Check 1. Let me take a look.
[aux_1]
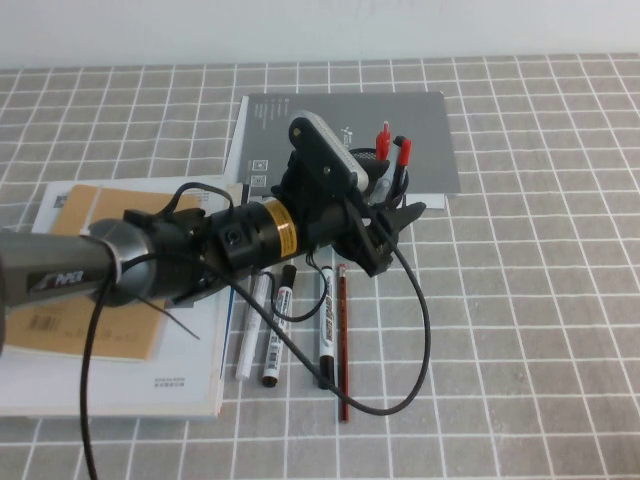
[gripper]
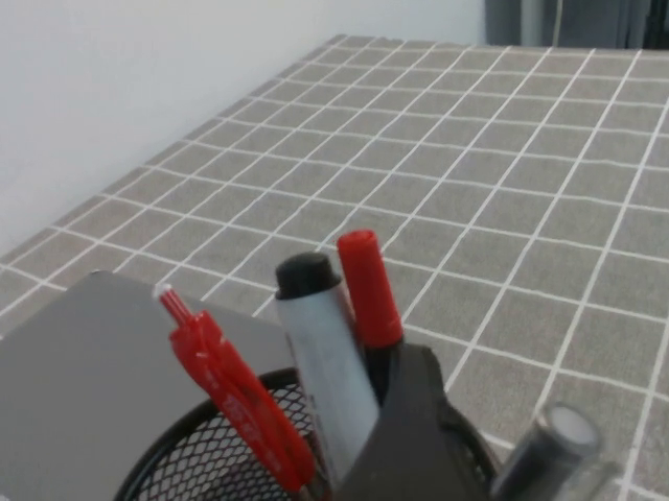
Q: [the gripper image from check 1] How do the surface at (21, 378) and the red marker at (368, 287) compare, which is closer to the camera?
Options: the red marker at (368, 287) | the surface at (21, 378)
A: the red marker at (368, 287)
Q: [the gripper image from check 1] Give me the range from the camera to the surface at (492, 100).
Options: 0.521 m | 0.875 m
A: 0.521 m
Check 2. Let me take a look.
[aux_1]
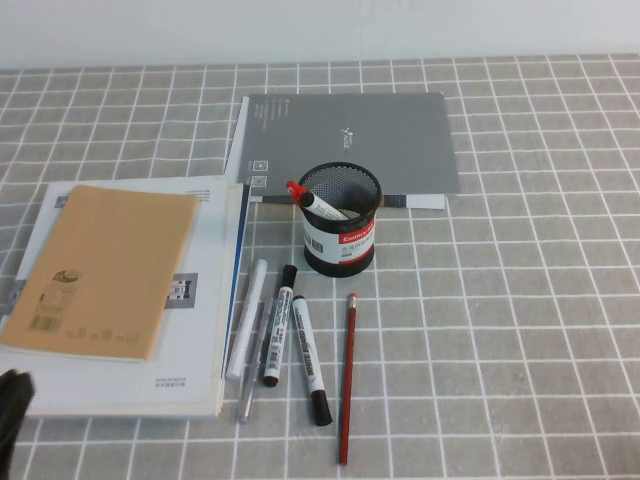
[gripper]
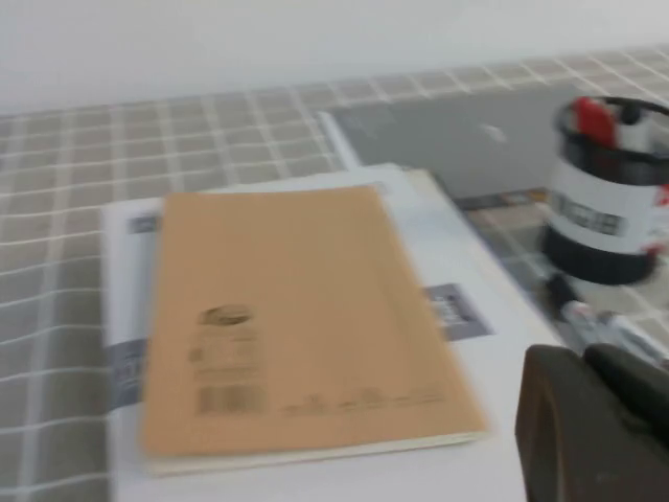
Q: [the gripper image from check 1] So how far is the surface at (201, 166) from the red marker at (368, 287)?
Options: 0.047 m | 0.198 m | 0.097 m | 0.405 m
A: 0.405 m
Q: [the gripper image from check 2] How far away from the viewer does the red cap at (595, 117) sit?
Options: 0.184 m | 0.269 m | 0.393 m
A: 0.393 m
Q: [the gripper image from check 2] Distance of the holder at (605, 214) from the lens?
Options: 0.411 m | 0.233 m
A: 0.411 m
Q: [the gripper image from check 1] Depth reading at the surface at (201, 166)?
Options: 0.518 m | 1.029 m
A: 0.518 m
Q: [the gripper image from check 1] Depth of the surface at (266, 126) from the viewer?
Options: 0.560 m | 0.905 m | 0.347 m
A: 0.560 m
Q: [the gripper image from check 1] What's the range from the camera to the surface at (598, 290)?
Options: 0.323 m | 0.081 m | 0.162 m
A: 0.323 m
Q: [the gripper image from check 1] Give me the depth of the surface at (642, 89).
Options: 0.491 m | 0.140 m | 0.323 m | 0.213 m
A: 0.491 m
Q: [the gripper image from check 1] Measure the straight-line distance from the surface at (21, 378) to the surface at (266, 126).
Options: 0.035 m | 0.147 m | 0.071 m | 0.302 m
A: 0.302 m
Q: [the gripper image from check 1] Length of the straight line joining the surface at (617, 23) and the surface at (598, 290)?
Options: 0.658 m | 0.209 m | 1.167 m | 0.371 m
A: 1.167 m
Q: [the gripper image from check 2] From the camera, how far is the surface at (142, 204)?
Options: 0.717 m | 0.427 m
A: 0.427 m
